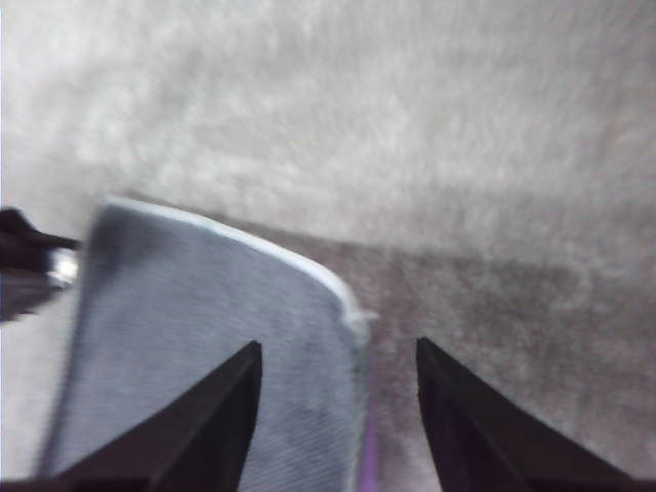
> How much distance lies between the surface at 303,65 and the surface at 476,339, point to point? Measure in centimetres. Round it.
13 cm
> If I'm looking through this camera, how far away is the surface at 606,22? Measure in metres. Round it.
0.13 m
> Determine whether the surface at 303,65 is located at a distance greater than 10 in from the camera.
No
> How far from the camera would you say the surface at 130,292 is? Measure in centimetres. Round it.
25 cm
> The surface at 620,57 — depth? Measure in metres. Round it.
0.12 m
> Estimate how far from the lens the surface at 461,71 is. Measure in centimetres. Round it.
15 cm
